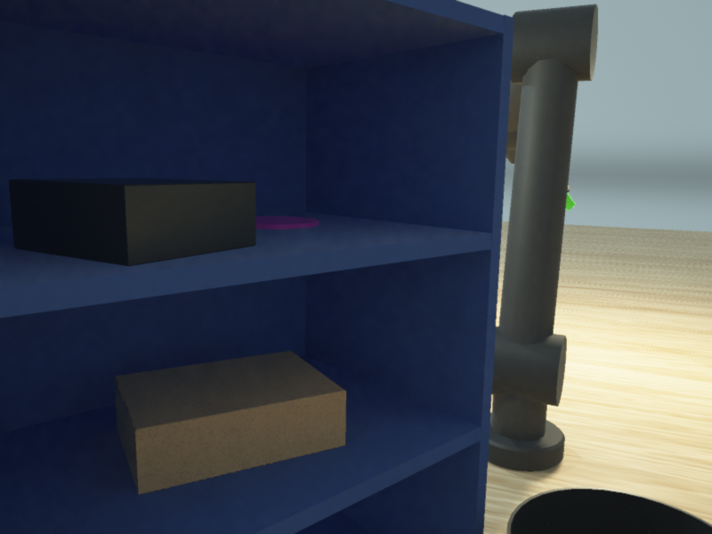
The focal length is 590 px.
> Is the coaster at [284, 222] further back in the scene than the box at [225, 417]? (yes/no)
yes
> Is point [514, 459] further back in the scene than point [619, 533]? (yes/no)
yes
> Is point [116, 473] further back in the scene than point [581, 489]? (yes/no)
no
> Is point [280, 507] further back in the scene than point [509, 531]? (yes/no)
no
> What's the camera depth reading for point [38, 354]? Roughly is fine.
524 mm
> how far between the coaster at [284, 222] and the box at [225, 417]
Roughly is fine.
179 mm
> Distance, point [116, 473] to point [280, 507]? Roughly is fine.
137 mm
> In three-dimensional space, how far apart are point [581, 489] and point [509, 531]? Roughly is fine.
116 mm
